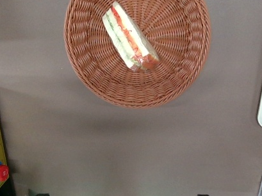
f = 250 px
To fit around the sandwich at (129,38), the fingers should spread 2 inches.
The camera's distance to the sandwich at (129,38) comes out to 18 inches.
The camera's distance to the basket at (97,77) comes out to 22 inches.
